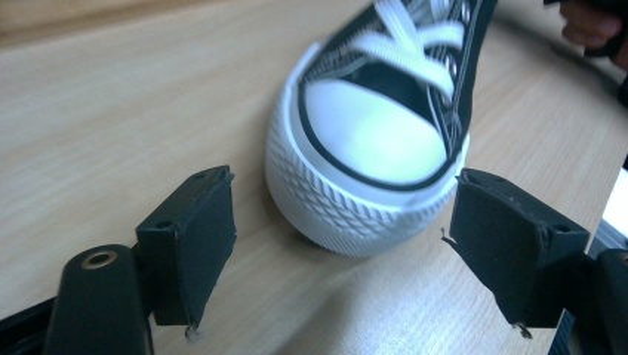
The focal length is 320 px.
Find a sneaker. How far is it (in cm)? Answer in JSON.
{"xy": [368, 145], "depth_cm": 11.1}
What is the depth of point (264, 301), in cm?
11.8
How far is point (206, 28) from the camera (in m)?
0.20
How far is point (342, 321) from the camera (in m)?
0.12
